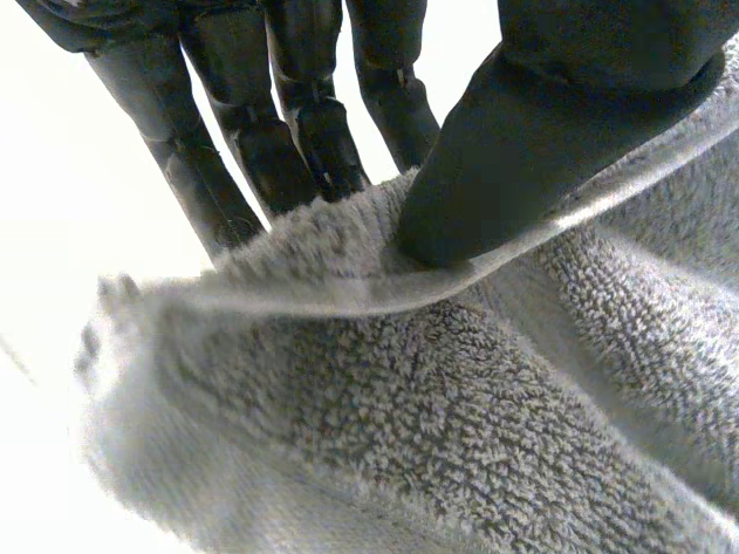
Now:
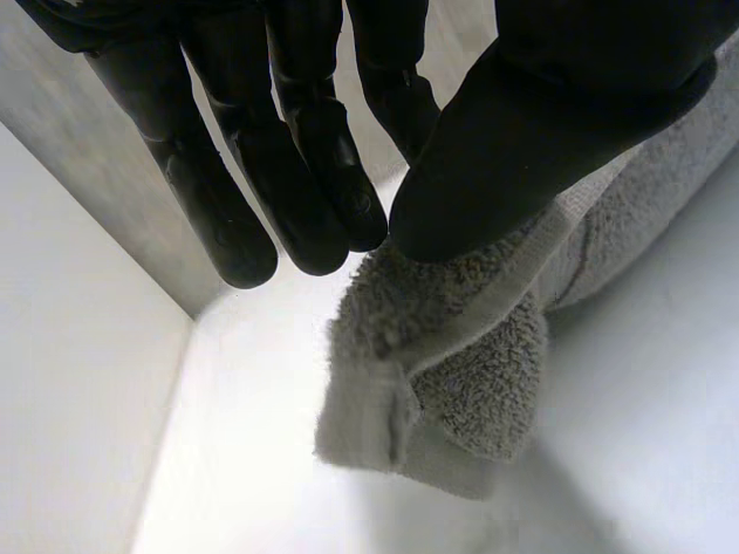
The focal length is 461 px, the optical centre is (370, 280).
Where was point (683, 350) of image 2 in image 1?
out of view
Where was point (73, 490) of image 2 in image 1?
out of view
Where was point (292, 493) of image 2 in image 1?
out of view
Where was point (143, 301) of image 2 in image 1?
out of view
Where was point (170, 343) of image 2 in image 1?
out of view
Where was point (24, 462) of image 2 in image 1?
out of view
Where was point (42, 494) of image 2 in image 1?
out of view
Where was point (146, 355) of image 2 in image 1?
out of view
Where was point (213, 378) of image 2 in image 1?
out of view
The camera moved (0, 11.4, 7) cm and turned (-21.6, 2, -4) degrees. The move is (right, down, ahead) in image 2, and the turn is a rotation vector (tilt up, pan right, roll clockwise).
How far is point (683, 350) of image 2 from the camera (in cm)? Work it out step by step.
In image 1: out of view, so can't triangulate
Depth ≈ 22.1 cm
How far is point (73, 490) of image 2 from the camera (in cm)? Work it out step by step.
In image 1: out of view, so can't triangulate
Depth ≈ 35.6 cm
